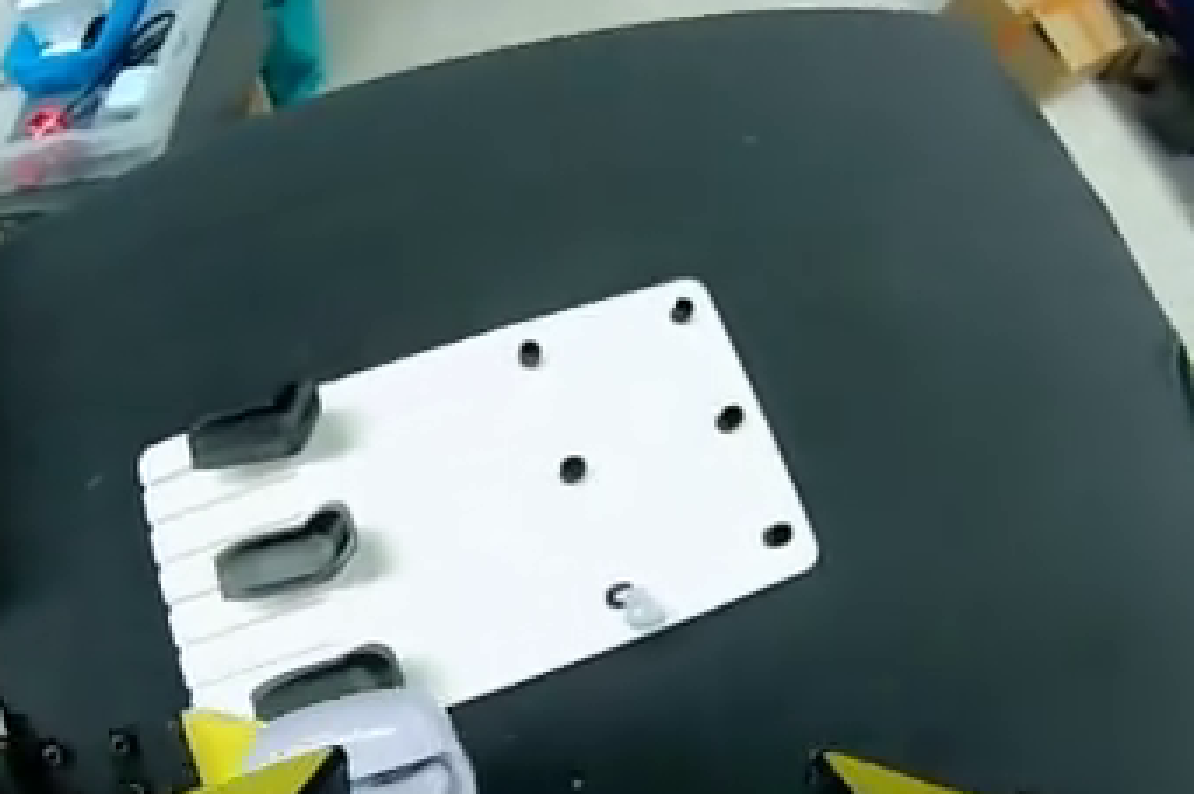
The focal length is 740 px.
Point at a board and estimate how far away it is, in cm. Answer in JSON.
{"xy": [498, 452], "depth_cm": 33.8}
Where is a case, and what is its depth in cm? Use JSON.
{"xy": [397, 767], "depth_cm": 15.5}
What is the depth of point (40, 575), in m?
0.305
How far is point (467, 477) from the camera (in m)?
0.333
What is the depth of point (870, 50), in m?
0.460
